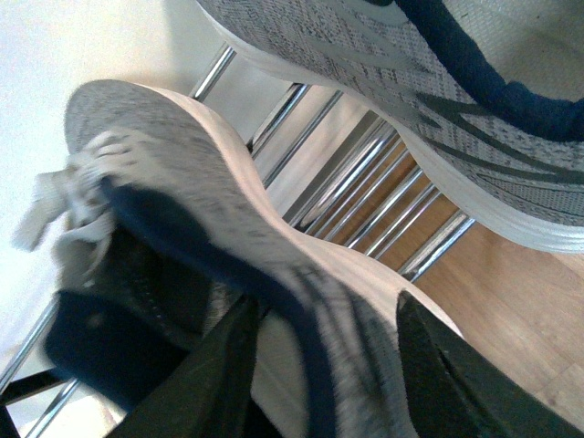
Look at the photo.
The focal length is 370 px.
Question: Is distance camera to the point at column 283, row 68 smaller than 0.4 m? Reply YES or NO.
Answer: YES

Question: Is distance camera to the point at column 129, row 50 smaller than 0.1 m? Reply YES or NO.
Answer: NO

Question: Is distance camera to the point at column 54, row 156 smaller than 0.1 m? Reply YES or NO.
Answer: NO

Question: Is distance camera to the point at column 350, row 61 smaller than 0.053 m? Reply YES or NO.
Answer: NO

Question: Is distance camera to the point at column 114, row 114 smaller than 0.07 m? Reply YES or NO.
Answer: NO

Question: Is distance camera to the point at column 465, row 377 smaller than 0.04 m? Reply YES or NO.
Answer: NO

